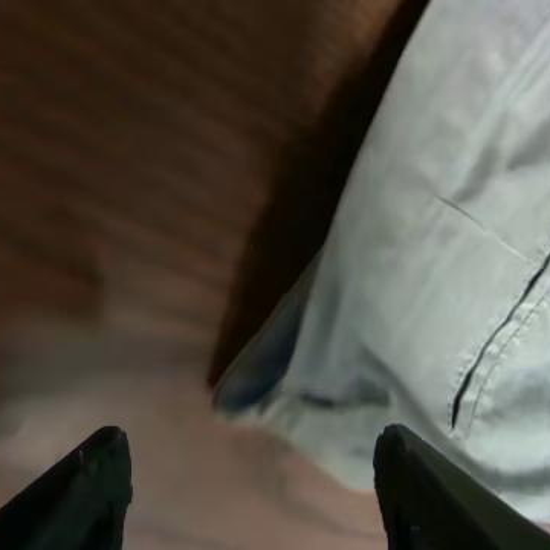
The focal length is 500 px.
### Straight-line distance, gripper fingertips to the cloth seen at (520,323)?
Estimated at 144 millimeters.

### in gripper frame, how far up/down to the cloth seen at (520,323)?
Move the gripper 29 millimeters down.

